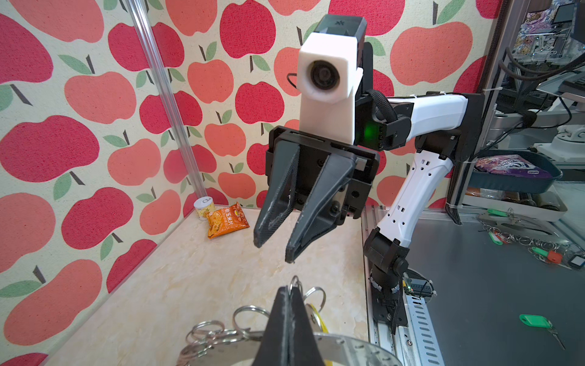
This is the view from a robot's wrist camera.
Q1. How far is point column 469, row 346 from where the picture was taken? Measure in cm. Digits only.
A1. 40.2

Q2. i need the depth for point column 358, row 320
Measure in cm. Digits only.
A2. 46.4

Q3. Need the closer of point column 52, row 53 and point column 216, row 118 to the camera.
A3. point column 52, row 53

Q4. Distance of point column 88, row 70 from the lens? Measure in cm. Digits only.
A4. 58.0

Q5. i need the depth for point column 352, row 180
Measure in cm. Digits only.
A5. 17.9

